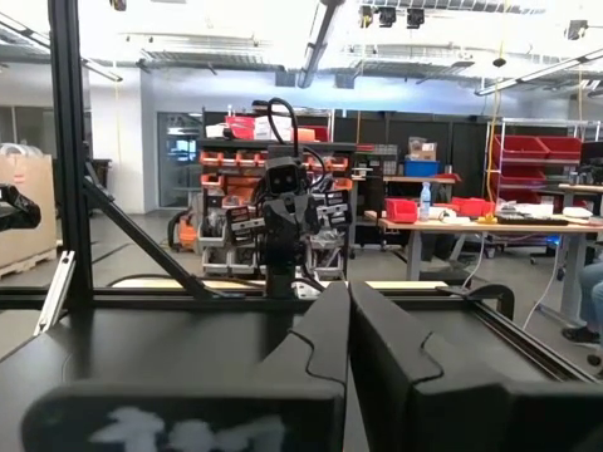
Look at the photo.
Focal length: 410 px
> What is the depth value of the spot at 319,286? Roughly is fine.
0.78 m.
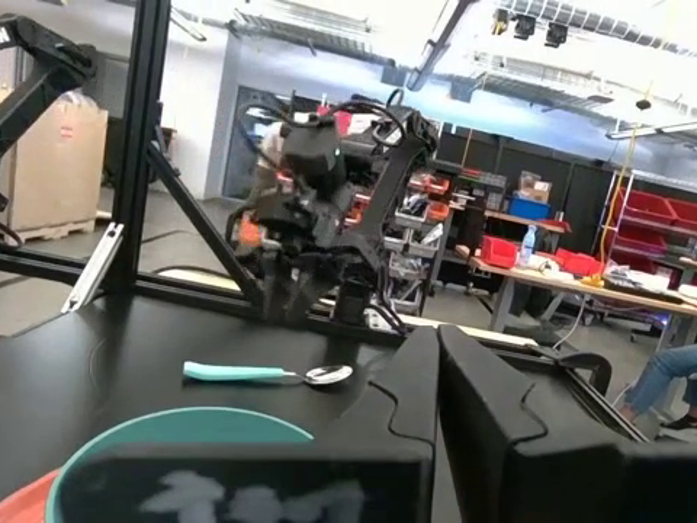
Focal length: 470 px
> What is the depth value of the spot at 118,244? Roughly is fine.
0.73 m.
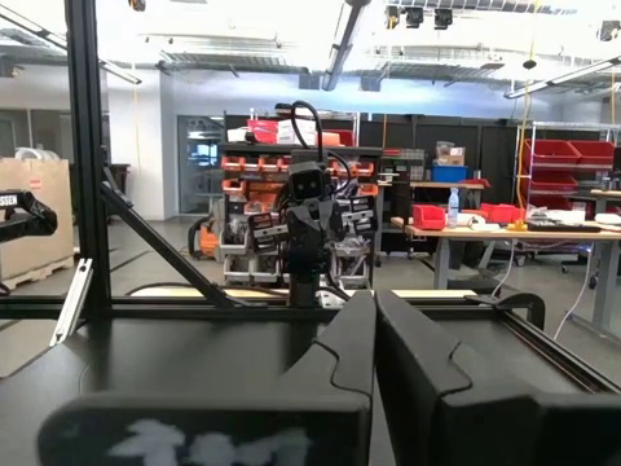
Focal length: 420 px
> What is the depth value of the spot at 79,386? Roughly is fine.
0.51 m.
